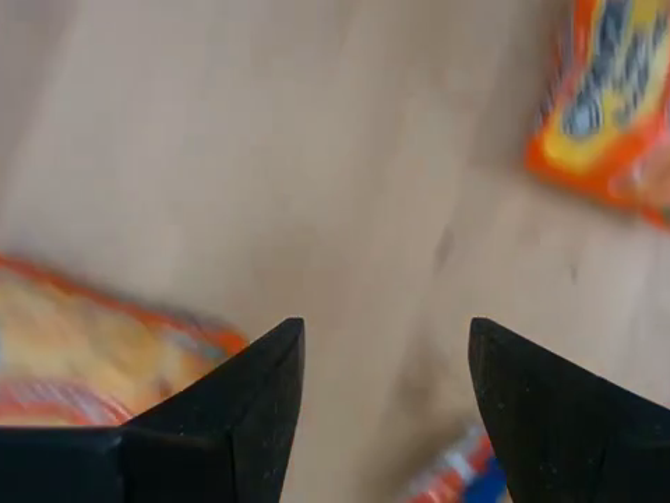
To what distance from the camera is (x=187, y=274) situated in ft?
0.83

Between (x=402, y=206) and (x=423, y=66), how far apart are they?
0.09 metres

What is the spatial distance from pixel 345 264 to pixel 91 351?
5.48 inches

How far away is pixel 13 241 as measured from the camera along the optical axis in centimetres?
24.0

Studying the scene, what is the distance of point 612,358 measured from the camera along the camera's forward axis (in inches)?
11.59

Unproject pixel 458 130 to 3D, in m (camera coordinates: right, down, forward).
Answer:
(0.076, -0.074, 0.278)

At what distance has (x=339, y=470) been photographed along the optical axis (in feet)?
0.87

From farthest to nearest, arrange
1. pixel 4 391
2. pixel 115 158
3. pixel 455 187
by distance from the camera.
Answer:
pixel 455 187, pixel 115 158, pixel 4 391

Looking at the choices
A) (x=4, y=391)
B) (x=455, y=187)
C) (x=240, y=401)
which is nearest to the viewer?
(x=240, y=401)

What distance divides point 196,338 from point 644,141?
271 millimetres

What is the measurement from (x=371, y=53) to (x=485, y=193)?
0.11 meters

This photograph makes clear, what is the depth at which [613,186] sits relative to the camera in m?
0.27

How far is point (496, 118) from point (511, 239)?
0.08 meters

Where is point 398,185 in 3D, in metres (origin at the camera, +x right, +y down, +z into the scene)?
(0.038, -0.040, 0.272)

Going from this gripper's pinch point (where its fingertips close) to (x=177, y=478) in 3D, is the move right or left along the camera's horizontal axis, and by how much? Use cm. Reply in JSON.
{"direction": "left", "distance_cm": 2.8}

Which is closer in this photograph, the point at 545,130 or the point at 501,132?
the point at 545,130

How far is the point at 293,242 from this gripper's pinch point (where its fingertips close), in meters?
0.16

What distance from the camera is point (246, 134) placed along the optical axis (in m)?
0.26

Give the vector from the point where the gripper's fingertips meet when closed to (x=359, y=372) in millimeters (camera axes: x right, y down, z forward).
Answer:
(2, 52, 159)

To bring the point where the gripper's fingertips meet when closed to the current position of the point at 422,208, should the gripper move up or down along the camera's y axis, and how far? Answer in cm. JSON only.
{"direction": "up", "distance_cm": 4.6}

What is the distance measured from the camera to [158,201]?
252 mm

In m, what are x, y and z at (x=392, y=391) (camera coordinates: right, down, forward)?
(0.035, 0.085, 0.272)

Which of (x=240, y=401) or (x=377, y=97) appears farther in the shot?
(x=377, y=97)

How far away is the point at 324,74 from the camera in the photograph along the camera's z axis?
0.27m

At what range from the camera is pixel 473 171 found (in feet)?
0.92

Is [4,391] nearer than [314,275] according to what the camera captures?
Yes

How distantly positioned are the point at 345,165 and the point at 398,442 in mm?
170
